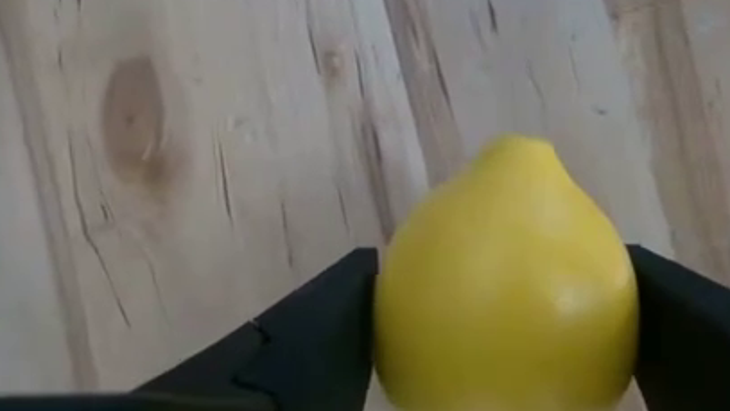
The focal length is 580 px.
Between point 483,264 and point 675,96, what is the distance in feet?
0.19

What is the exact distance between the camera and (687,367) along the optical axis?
0.07 m

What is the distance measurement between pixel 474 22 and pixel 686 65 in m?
0.04

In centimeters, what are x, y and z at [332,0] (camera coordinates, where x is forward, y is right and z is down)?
(12.9, -0.7, -4.6)

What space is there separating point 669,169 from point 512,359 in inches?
2.17

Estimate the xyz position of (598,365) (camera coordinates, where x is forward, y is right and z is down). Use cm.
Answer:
(8.1, 3.4, 2.3)

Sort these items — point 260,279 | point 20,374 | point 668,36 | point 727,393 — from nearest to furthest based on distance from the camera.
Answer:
point 727,393
point 668,36
point 260,279
point 20,374

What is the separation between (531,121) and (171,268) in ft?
0.29

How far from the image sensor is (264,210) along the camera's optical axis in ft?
0.44

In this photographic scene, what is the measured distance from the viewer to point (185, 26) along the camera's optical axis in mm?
141

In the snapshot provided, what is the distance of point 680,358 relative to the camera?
7.7 cm

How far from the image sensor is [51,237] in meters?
0.15

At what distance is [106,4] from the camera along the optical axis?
147mm

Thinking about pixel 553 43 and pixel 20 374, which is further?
pixel 20 374

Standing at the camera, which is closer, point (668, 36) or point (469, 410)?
point (469, 410)

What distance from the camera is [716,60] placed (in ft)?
0.34

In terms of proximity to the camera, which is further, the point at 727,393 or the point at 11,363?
the point at 11,363

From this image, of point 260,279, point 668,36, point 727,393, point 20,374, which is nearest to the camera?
point 727,393

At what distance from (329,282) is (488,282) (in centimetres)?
2.4

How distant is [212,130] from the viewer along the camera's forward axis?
0.14 meters

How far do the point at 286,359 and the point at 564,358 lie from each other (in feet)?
0.13

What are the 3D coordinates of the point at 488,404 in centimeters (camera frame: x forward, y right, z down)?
(8.2, 1.8, 2.8)

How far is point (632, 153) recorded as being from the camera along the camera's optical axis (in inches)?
4.28
